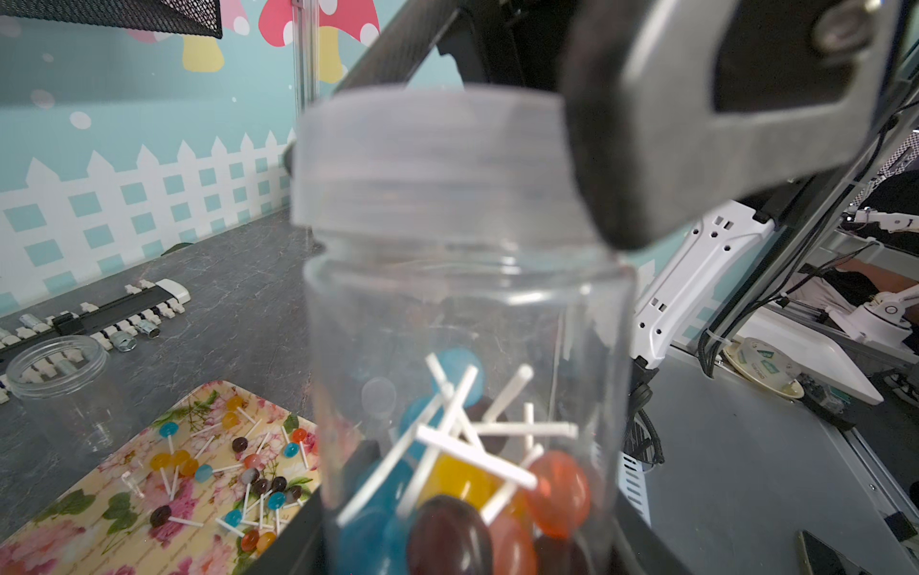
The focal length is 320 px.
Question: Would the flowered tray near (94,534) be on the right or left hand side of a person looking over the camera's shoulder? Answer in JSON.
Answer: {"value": "left"}

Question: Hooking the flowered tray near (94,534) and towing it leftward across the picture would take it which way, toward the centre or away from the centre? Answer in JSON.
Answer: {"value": "away from the centre"}

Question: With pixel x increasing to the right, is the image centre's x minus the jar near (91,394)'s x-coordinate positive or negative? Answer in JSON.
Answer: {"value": "positive"}

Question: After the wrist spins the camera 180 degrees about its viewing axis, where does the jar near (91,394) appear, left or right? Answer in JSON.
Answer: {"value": "right"}

